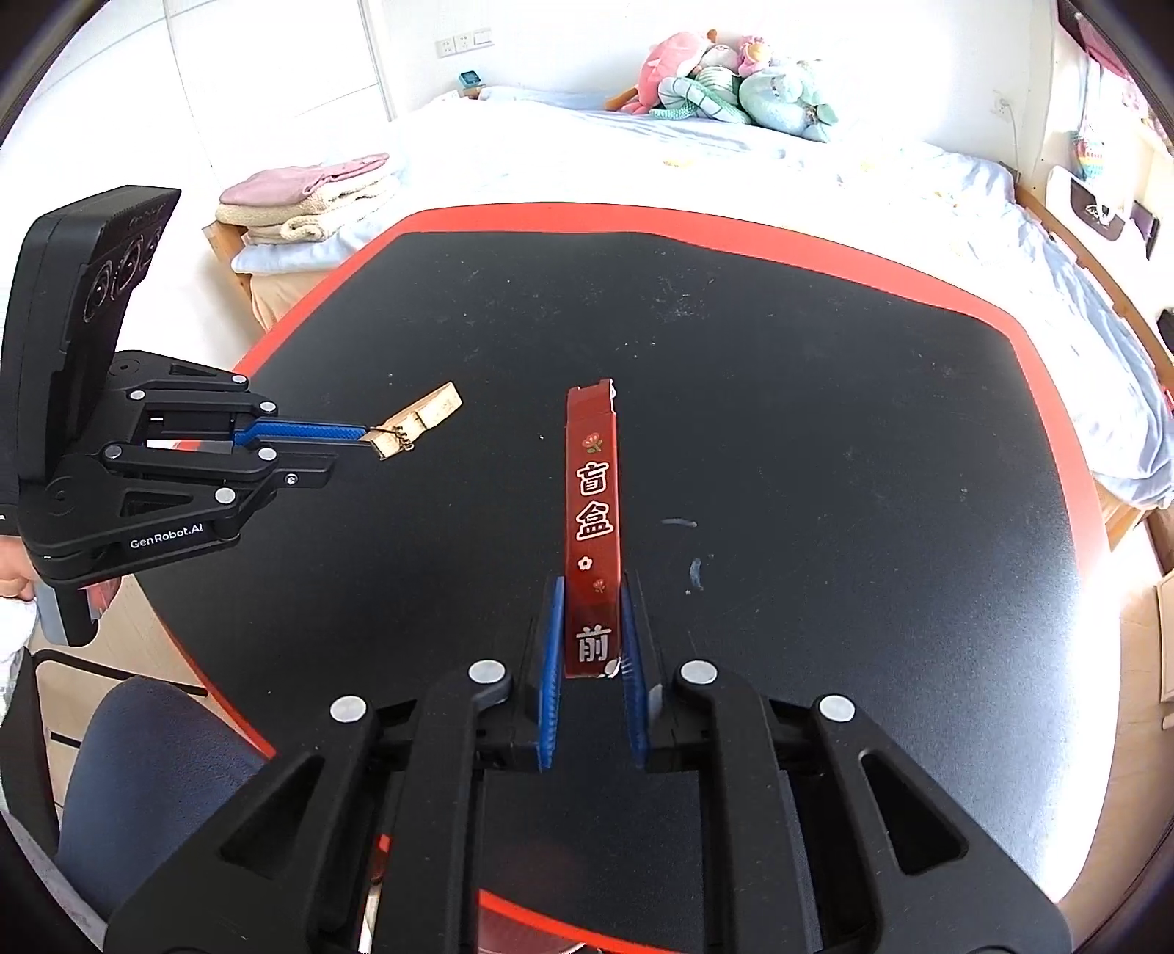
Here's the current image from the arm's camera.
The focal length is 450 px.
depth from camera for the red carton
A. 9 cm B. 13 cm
B. 13 cm
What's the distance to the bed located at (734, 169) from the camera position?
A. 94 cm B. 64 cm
B. 64 cm
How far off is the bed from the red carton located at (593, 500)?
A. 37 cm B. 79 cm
B. 79 cm
